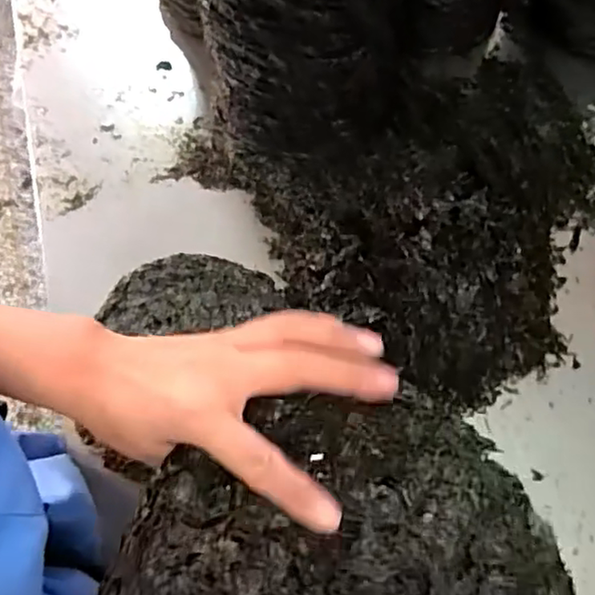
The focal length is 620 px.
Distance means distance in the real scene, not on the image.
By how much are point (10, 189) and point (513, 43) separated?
54.30 inches

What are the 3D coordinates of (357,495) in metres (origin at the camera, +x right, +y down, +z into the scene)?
(0.030, 0.095, 0.305)

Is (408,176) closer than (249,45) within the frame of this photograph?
No

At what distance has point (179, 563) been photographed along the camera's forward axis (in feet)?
0.935

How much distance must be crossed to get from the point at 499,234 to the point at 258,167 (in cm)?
29.2

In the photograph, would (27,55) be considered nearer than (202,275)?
No

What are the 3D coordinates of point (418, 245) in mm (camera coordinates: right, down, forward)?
(127, -55, 629)

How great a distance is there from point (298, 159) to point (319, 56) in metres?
0.163

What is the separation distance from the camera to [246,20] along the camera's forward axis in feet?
1.882

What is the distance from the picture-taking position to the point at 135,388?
0.312 metres

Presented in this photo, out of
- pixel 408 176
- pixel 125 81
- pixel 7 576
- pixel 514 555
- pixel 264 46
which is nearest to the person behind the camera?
pixel 7 576

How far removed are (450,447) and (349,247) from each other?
34.6cm

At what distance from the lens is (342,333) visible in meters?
0.316

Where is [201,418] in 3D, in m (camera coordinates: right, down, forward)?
(-0.042, 0.054, 0.292)

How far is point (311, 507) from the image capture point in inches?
11.11

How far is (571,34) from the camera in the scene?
0.774m

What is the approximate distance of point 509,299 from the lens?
603mm

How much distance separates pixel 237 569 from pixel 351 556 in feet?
0.168

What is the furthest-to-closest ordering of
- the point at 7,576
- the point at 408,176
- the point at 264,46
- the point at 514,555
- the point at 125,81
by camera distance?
1. the point at 125,81
2. the point at 408,176
3. the point at 264,46
4. the point at 514,555
5. the point at 7,576

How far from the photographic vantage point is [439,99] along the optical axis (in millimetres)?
776

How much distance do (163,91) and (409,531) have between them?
26.25 inches

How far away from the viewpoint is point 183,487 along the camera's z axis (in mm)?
301

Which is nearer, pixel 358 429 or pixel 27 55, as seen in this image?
pixel 358 429
